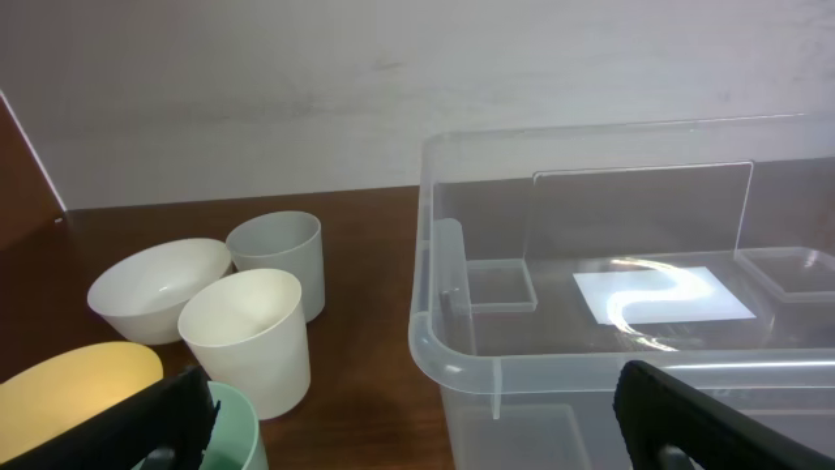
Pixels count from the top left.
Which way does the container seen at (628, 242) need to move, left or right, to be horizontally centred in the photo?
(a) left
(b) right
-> (a)
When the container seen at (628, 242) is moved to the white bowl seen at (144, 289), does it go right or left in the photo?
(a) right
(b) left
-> (b)
